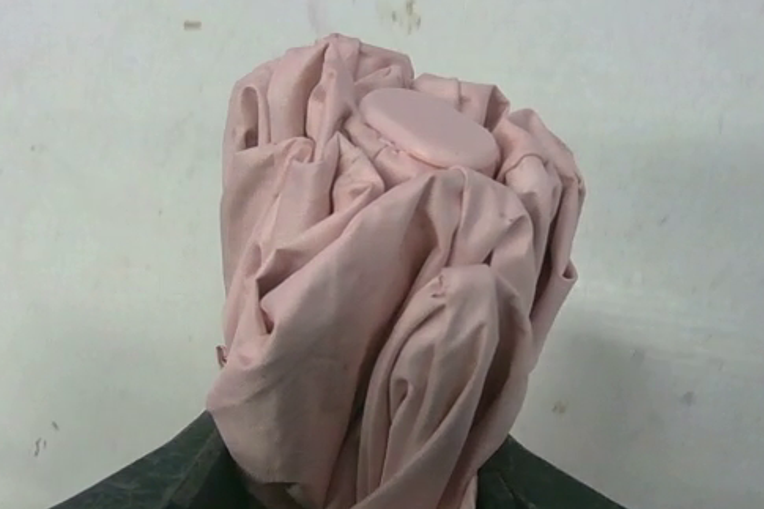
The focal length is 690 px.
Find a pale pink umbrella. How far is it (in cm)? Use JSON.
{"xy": [405, 189], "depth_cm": 9.0}
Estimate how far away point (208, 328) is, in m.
0.33
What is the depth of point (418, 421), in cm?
9.3
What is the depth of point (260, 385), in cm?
9.3
